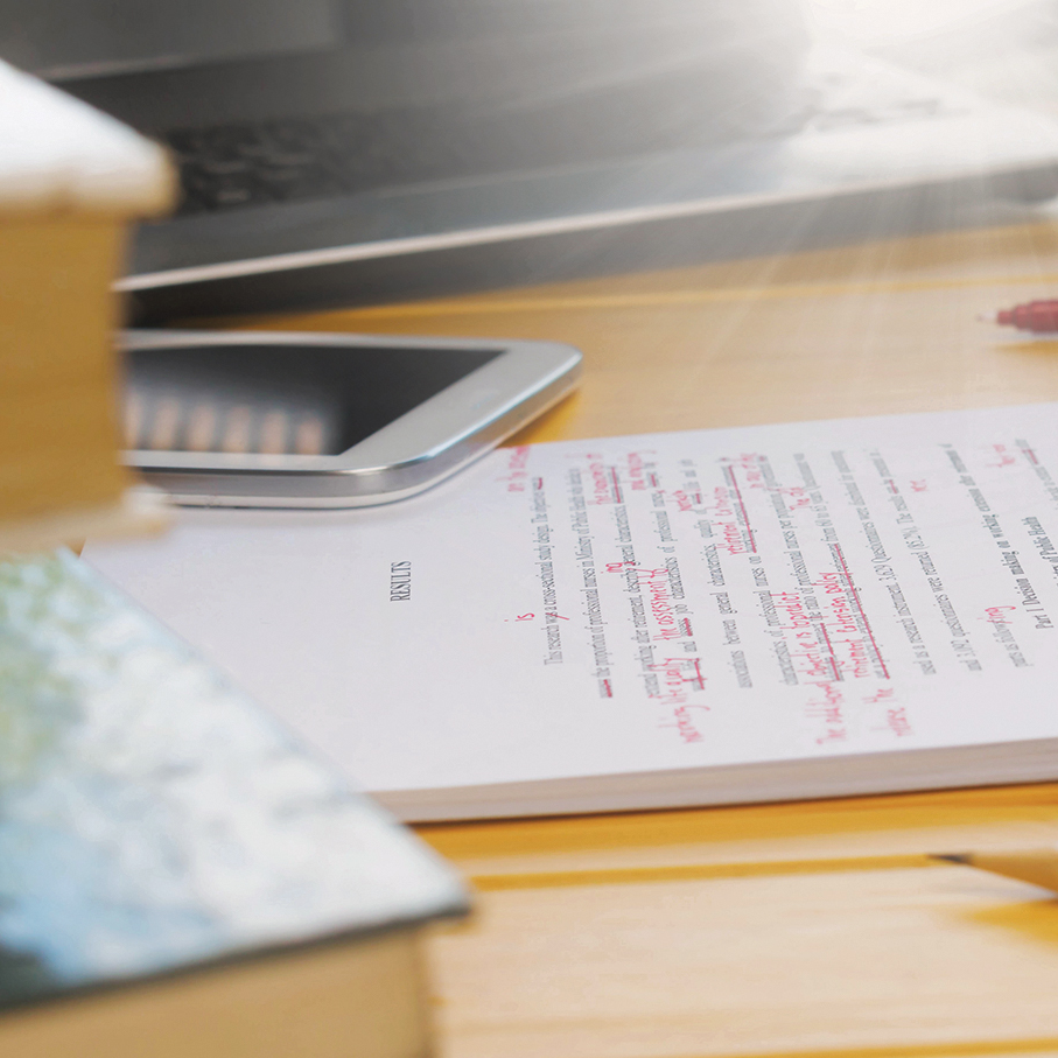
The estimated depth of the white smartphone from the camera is 473 millimeters.
